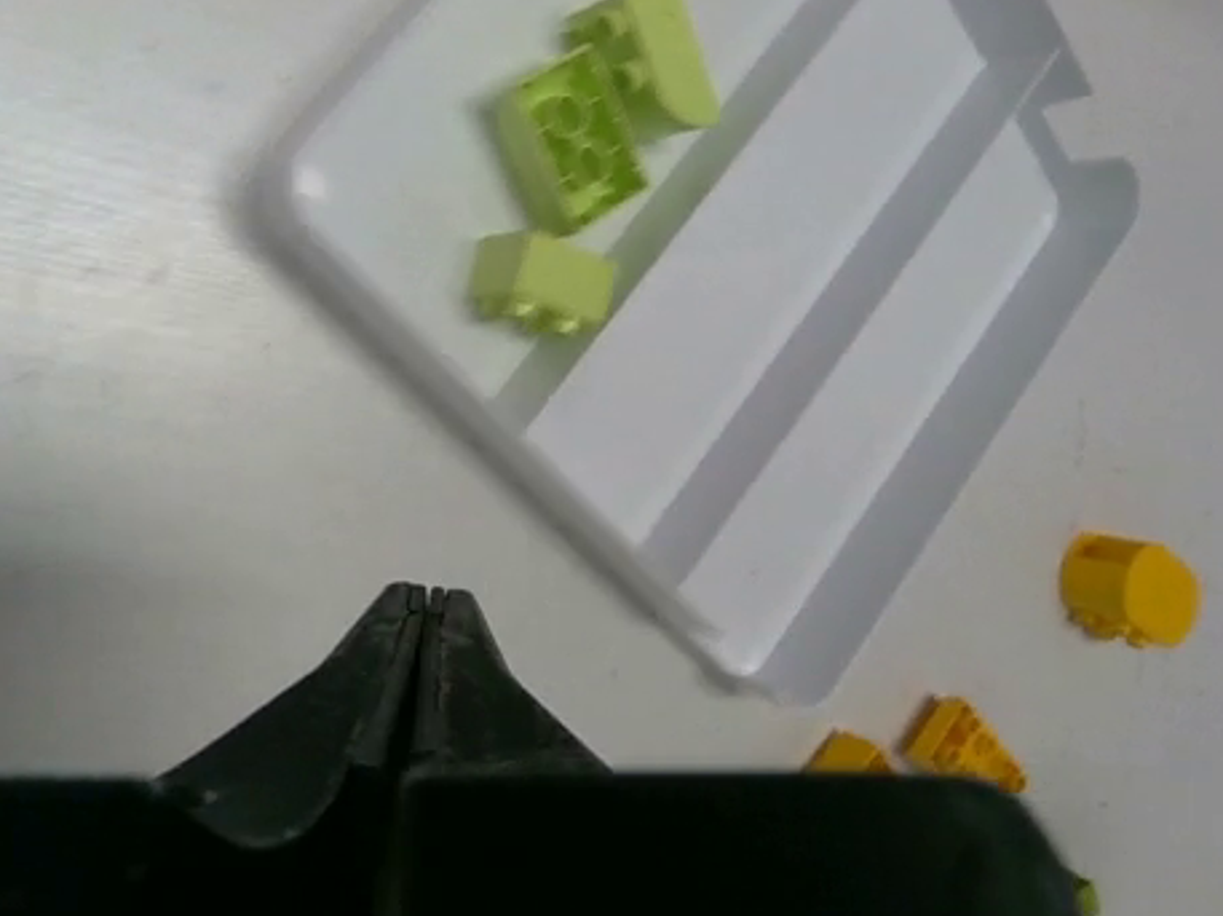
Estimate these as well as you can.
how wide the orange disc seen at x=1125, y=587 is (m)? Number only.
0.045
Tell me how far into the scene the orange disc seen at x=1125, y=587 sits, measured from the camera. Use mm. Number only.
461
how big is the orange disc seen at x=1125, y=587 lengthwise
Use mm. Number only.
66
